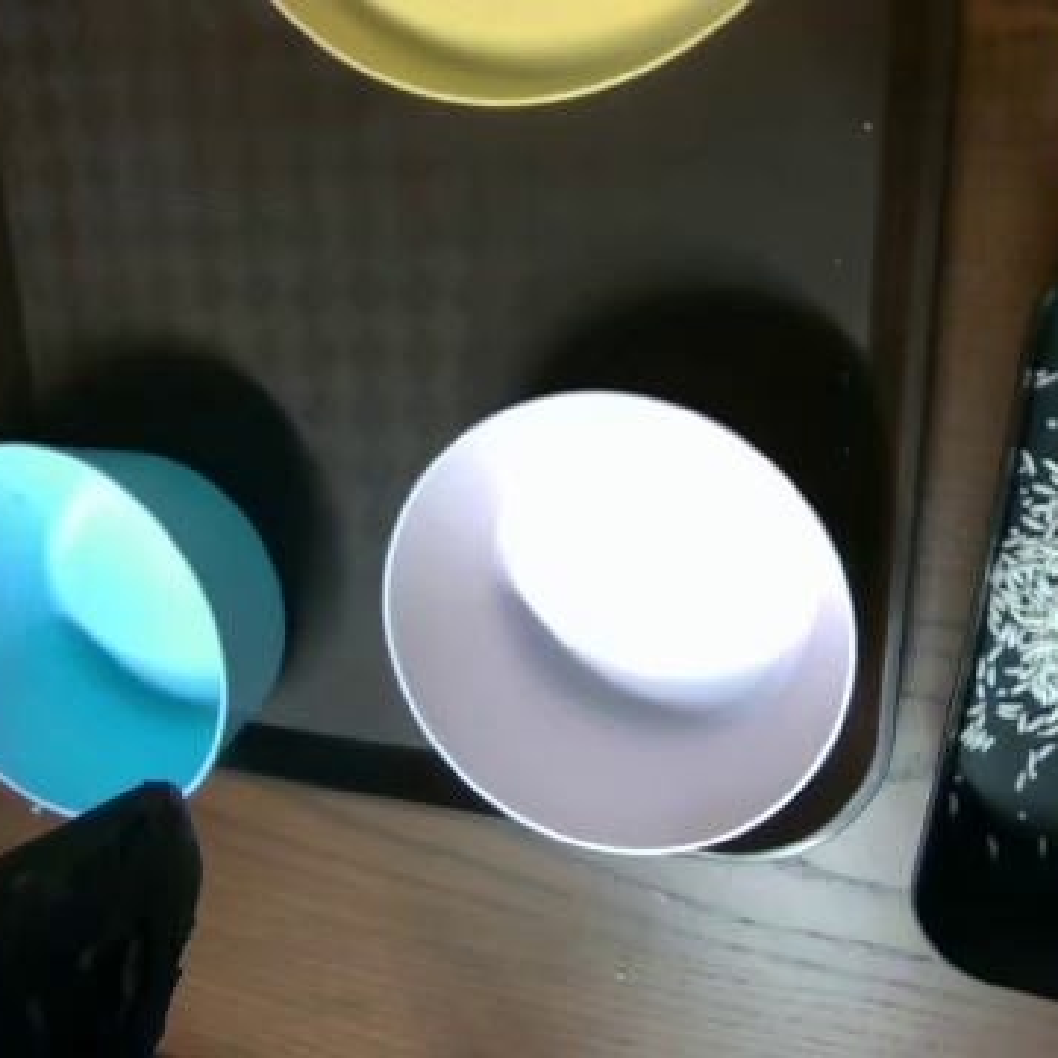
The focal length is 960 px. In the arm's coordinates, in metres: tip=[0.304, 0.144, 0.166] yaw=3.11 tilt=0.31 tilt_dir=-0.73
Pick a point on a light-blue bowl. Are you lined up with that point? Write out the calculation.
Light-blue bowl: at (89, 592)
Going straight down, the gripper lands at: (807, 522)
Offset right in the image ≈ -0.248 m
Offset up in the image ≈ -0.043 m
Image right, in the arm's axes = (cos(yaw), sin(yaw)) = (cos(3.11), sin(3.11)) = (-1.000, 0.032)
Image up, in the arm's axes = (-sin(yaw), cos(yaw)) = (-0.032, -1.000)
Move = offset right × image right + offset up × image up = -0.248 × (-1.000, 0.032) + (-0.043) × (-0.032, -1.000) = (0.249, 0.035) m
New position = tip + move = (0.304, 0.144) + (0.249, 0.035) = (0.553, 0.179) m
Distance to move = √(0.249² + 0.035²) = 0.251 m
Lined up (within 0.02 m)? 0.251 ≥ 0.02, so no
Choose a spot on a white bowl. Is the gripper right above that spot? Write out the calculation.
White bowl: at (624, 621)
Going straight down, the gripper lands at: (807, 522)
Offset right in the image ≈ -0.052 m
Offset up in the image ≈ -0.035 m
Image right, in the arm's axes = (cos(yaw), sin(yaw)) = (cos(3.11), sin(3.11)) = (-1.000, 0.032)
Image up, in the arm's axes = (-sin(yaw), cos(yaw)) = (-0.032, -1.000)
Move = offset right × image right + offset up × image up = -0.052 × (-1.000, 0.032) + (-0.035) × (-0.032, -1.000) = (0.053, 0.033) m
New position = tip + move = (0.304, 0.144) + (0.053, 0.033) = (0.357, 0.177) m
Distance to move = √(0.053² + 0.033²) = 0.062 m
Lined up (within 0.02 m)? 0.062 ≥ 0.02, so no
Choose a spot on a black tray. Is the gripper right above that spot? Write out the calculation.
Black tray: at (1024, 912)
Going straight down, the gripper lands at: (807, 522)
Offset right in the image ≈ 0.063 m
Offset up in the image ≈ -0.109 m
Image right, in the arm's axes = (cos(yaw), sin(yaw)) = (cos(3.11), sin(3.11)) = (-1.000, 0.032)
Image up, in the arm's axes = (-sin(yaw), cos(yaw)) = (-0.032, -1.000)
Move = offset right × image right + offset up × image up = 0.063 × (-1.000, 0.032) + (-0.109) × (-0.032, -1.000) = (-0.060, 0.111) m
New position = tip + move = (0.304, 0.144) + (-0.060, 0.111) = (0.244, 0.255) m
Distance to move = √((-0.060)² + 0.111²) = 0.126 m
Lined up (within 0.02 m)? 0.126 ≥ 0.02, so no
